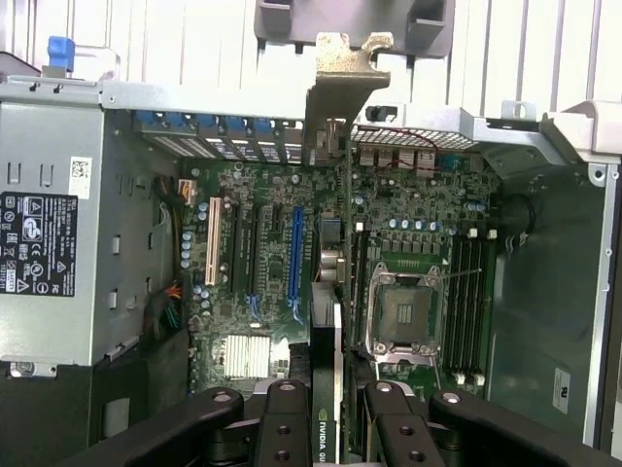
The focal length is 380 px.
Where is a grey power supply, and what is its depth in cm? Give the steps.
Location: (58, 234)
Opposite edges: (87, 86), (87, 365)
Size in pixels = 365 - 86 = 279 px
Real size ≈ 17.5 cm
Distance = focal length × real size / size in pixels = 380 × 17.5 / 279 = 23.8 cm
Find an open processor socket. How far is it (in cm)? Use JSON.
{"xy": [403, 315], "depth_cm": 39.1}
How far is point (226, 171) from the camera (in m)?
0.38
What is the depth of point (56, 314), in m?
0.24
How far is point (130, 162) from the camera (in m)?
0.28
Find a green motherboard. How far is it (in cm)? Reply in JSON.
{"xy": [408, 215], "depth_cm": 39.0}
